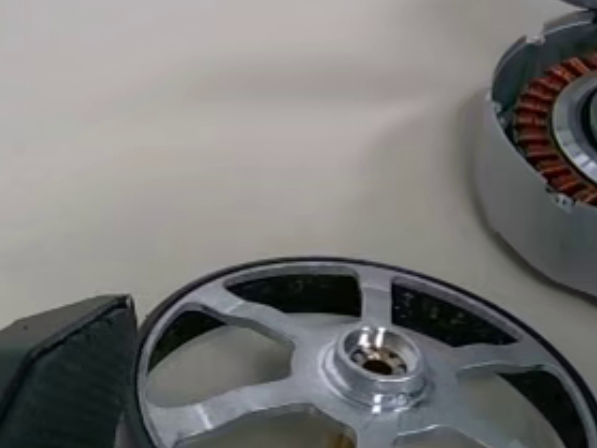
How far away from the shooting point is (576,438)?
140 millimetres

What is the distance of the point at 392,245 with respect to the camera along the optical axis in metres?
0.192

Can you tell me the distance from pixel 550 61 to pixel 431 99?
0.109ft

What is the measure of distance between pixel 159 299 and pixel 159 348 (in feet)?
0.083

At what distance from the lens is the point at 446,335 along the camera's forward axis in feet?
0.554

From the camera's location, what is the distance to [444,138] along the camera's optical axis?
21.9 centimetres

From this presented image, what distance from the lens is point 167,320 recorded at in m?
0.151

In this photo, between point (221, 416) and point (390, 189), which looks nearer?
point (221, 416)

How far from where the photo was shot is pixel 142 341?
0.144 m

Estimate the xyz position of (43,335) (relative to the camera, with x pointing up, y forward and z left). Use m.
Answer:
(-0.011, 0.081, 0.024)

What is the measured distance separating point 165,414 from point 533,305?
90 millimetres

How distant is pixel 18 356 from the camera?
7.5cm

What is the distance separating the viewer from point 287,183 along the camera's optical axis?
0.672 ft

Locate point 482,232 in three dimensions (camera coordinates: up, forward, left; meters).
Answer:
(-0.002, 0.196, -0.043)

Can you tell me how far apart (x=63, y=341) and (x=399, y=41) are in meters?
0.187

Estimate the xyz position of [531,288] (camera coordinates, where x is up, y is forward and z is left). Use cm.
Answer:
(-1.4, 18.5, -5.2)

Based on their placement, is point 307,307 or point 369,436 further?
point 307,307

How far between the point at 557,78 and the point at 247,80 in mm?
82

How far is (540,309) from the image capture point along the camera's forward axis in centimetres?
18.1

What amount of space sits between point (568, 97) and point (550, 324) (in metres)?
0.060
